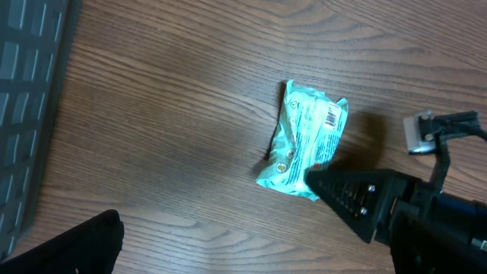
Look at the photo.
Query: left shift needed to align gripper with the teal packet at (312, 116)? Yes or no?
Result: No
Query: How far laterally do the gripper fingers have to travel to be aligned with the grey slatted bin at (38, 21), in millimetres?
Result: Left: 159 mm
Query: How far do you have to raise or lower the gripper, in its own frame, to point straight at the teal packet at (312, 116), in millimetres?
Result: Down: 26 mm
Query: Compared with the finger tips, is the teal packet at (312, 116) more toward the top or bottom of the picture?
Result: Top
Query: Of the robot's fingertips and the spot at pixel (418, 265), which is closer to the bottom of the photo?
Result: The spot at pixel (418, 265)
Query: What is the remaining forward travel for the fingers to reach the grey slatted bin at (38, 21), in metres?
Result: 0.138 m
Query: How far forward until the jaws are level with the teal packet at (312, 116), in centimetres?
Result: 18.1 cm
